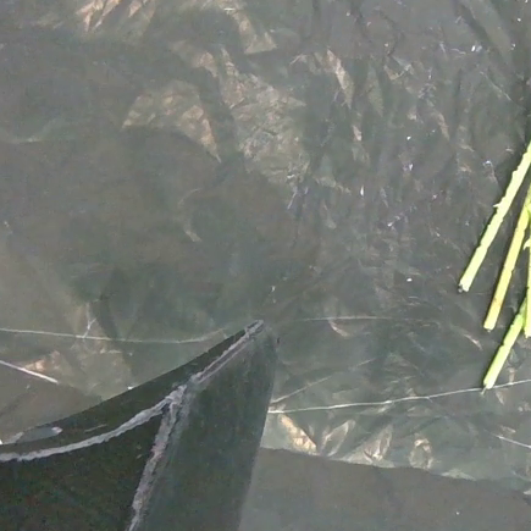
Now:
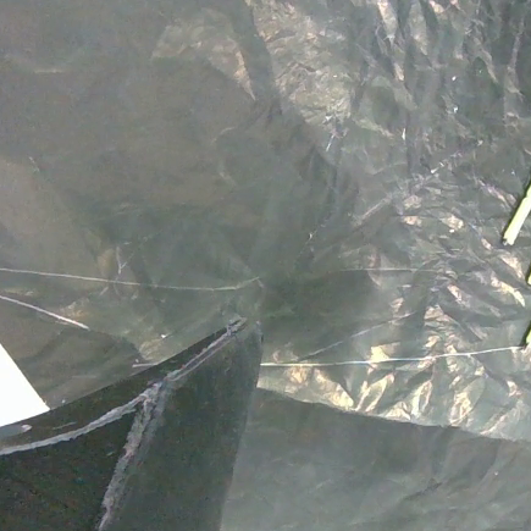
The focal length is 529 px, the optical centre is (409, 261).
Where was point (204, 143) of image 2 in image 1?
[172, 204]
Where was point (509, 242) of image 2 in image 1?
[465, 289]
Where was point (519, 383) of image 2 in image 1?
[478, 424]
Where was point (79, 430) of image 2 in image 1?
on the gripper
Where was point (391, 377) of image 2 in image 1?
[352, 422]
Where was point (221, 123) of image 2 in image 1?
[188, 185]
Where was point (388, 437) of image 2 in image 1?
[350, 481]
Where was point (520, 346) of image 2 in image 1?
[478, 388]
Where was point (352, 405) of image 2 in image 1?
[314, 450]
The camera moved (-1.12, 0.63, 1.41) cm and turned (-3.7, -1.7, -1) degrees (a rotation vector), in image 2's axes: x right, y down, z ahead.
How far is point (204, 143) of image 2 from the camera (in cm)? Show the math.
Same point in image 1: (172, 204)
Lens distortion: small
With the camera's turn undone = (172, 204) rotated by (3.7, 1.7, 1) degrees = (190, 166)
Parallax in y = 166 - 143 = 23 px
Pixels from centre = 166 - 261 = -95 px
Depth = (focal length * move down - pixels from centre * move ahead) / parallax = (529 * 0.63 - (-95) * 1.41) / 23 = (333.27 - (-133.95)) / 23 = 467.22 / 23 = 20.3 cm
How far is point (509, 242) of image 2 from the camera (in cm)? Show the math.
Same point in image 1: (465, 289)
Lens distortion: small
With the camera's turn undone = (465, 289) rotated by (3.7, 1.7, 1) degrees = (481, 256)
Parallax in x = 481 - 509 = -28 px
Pixels from centre = 481 - 409 = 72 px
Depth = (focal length * move right - pixels from centre * move ahead) / parallax = (529 * (-1.12) - 72 * 1.41) / (-28) = (-592.48 - 101.52) / (-28) = -694 / (-28) = 24.8 cm
